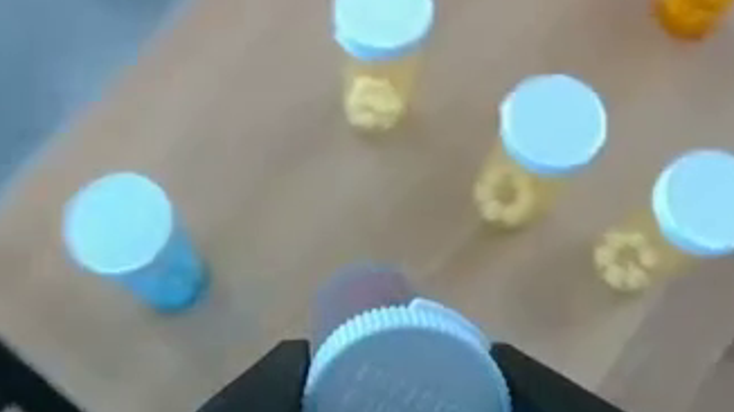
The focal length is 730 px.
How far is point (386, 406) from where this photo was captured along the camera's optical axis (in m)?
0.09

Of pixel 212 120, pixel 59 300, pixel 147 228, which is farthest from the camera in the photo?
pixel 212 120

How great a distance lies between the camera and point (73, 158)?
0.804ft

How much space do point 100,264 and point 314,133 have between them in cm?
9.8

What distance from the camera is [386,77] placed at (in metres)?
0.22

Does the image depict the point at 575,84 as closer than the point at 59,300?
Yes

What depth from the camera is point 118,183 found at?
0.18 m

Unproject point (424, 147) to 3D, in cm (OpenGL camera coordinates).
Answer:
(1.9, 1.9, -25.0)

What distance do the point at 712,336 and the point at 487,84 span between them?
21.3cm

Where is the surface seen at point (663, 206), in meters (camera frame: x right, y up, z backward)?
(0.074, 0.000, -0.186)

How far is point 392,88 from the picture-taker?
0.753 ft

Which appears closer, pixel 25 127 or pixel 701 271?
pixel 701 271

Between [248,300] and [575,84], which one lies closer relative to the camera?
[575,84]

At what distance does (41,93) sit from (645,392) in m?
1.23

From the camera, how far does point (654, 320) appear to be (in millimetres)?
381

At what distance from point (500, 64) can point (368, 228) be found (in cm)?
7.6

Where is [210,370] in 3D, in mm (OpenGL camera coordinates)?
(-49, -52, -224)

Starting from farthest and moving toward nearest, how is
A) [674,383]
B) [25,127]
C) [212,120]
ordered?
[25,127], [674,383], [212,120]

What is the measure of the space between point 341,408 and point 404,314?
0.047 ft

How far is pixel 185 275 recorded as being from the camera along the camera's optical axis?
216 mm

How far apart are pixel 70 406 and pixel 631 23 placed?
22.3 cm

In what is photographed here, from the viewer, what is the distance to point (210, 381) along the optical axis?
0.22 m

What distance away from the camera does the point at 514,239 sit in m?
0.24
